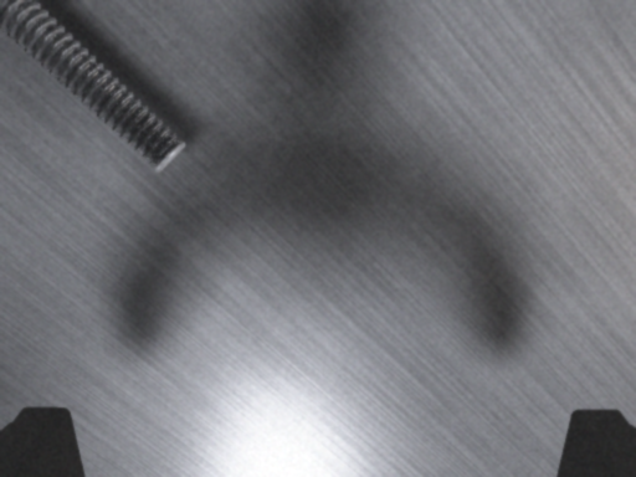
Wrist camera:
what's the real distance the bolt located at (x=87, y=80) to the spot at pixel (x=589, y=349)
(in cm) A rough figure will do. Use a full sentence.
A string stretched from the bolt located at (x=87, y=80) to the spot at pixel (x=589, y=349) would measure 9 centimeters.
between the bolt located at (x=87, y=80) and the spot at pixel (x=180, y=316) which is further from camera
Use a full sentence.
In this photo, of the bolt located at (x=87, y=80) and the spot at pixel (x=180, y=316), the more distant one is the spot at pixel (x=180, y=316).
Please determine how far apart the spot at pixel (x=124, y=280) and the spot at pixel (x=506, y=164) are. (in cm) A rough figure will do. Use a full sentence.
The segment joining the spot at pixel (x=124, y=280) and the spot at pixel (x=506, y=164) has a length of 6 centimeters.
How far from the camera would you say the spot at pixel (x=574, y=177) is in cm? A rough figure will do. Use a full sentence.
The z-distance from the camera to the spot at pixel (x=574, y=177) is 8 centimeters.
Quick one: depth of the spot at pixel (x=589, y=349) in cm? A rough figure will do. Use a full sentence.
Measured from the camera, the spot at pixel (x=589, y=349) is 9 centimeters away.
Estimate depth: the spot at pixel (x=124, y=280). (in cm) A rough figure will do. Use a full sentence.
The camera is separated from the spot at pixel (x=124, y=280) by 9 centimeters.
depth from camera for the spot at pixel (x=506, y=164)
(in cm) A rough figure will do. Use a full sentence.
The spot at pixel (x=506, y=164) is at a depth of 8 centimeters.
